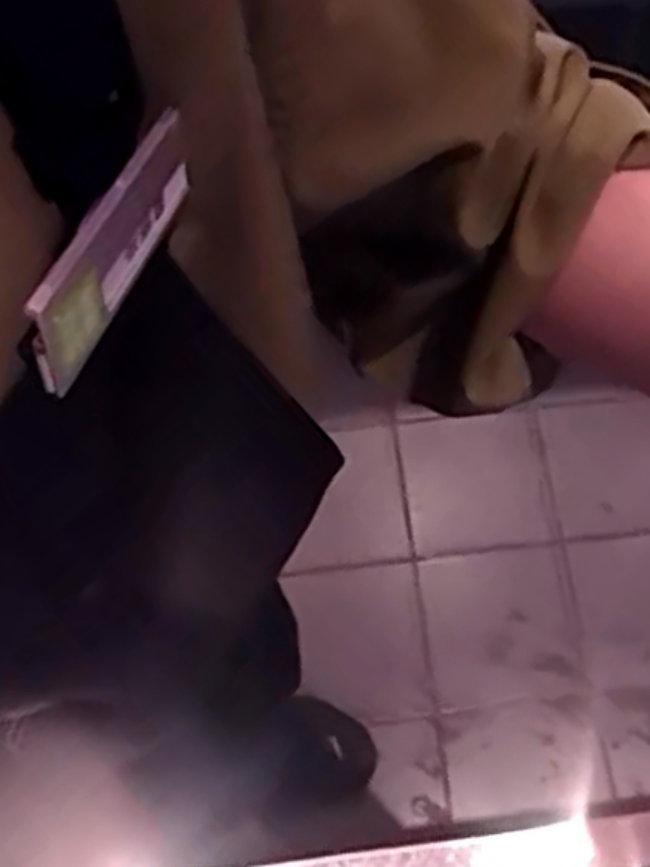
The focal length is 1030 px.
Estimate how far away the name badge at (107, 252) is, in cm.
22.5
